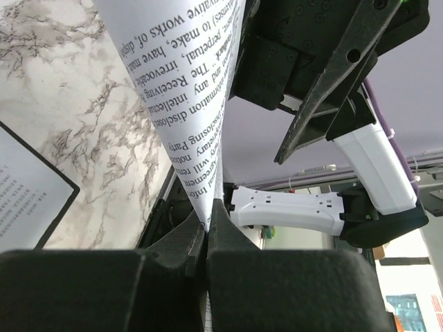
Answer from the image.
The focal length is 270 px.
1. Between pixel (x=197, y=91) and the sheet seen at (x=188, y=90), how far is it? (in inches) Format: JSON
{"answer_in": 0.1}
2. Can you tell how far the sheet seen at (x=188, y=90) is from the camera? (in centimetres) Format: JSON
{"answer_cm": 7.2}
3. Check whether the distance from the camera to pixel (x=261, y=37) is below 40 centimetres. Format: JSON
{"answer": true}
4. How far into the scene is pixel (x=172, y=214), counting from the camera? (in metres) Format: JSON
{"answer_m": 0.552}
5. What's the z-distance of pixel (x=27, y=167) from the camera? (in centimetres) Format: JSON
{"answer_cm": 33.1}
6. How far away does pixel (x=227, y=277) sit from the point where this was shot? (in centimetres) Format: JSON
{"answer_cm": 3.1}
